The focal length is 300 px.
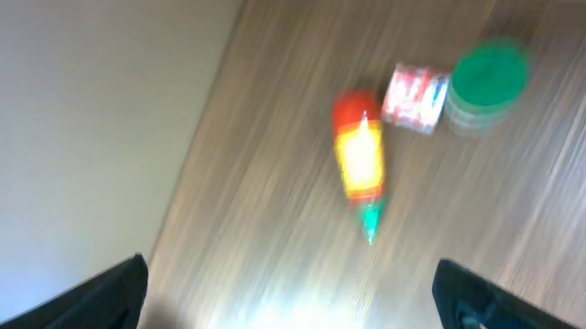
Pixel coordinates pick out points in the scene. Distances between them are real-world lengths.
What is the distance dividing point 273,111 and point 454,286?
0.44 m

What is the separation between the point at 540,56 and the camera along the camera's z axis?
35.1cm

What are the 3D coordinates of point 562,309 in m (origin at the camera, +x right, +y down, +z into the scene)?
(0.295, 0.158, 0.319)

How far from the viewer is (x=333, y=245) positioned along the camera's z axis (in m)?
0.43

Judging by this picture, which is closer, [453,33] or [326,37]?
[453,33]

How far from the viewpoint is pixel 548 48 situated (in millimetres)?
349

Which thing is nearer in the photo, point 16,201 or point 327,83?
point 16,201

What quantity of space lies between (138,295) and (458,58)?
0.44m

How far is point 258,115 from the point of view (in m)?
0.51

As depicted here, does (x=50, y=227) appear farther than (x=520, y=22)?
Yes

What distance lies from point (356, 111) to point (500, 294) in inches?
13.59

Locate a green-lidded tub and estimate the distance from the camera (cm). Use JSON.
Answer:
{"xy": [485, 77], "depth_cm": 29.9}

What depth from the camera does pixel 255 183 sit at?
1.623 feet

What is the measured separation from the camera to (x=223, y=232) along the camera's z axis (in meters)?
0.51

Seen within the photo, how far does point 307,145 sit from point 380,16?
22.0 centimetres

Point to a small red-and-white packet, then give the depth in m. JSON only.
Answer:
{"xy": [417, 91], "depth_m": 0.381}

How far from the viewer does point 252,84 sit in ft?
1.70

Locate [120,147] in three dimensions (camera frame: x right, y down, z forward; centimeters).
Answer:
(-25.3, -2.4, 44.0)

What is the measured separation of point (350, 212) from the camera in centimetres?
42.5
